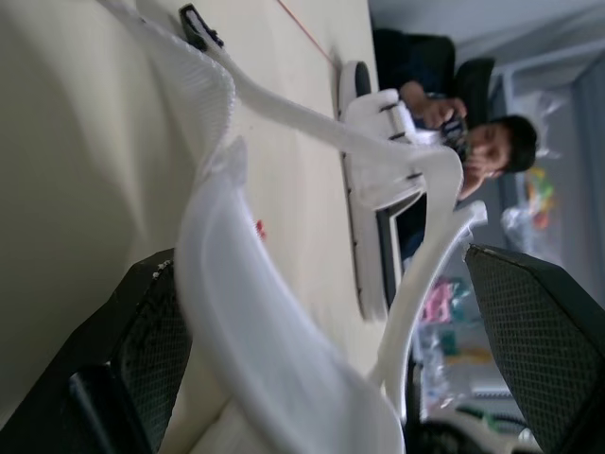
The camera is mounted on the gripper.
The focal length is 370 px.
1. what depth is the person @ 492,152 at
103.4 cm or so.
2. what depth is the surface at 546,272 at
7.2 cm or so.
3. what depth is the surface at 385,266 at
37.7 cm or so.
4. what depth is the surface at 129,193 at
10.6 cm or so.
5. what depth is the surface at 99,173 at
9.8 cm or so.
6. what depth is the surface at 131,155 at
11.0 cm or so.
